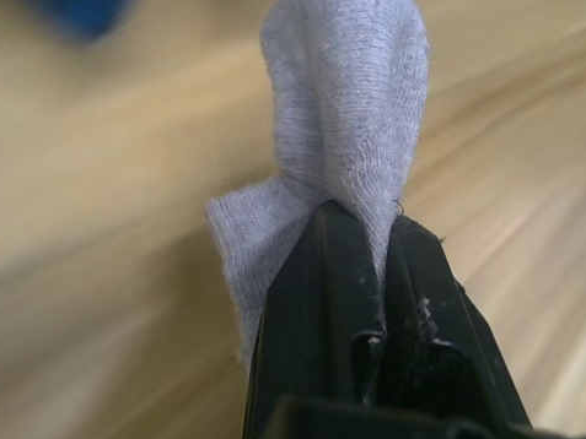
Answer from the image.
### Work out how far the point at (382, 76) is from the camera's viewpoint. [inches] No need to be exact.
3 in, roughly.

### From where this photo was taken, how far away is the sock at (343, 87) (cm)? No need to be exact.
About 8 cm from the camera.

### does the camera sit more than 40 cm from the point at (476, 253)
no

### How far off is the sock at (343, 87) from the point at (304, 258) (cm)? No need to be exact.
My estimate is 3 cm.

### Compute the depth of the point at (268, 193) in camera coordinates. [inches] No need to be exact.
It's 4 in away.

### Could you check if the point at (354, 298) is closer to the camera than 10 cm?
yes

